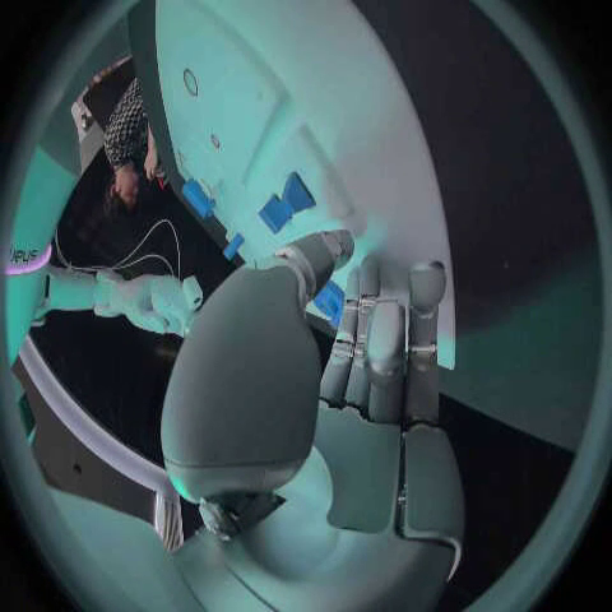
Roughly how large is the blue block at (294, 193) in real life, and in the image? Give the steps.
Real span ≈ 1.9 cm
Endpoints: (287, 180), (304, 208)
Span in the image = sqrt((304 - 287)^2 + (208 - 180)^2) = 33 px
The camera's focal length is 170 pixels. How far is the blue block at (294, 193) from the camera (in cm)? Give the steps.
Depth = focal length * real span / span in the image = 170 * 1.9 / 33 = 9.8 cm
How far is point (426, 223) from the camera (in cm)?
7.6
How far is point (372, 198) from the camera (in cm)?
8.8
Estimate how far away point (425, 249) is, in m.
0.09
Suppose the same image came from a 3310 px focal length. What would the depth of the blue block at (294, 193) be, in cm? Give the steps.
Depth = focal length * real span / span in the image = 3310 * 1.9 / 33 = 190.6 cm
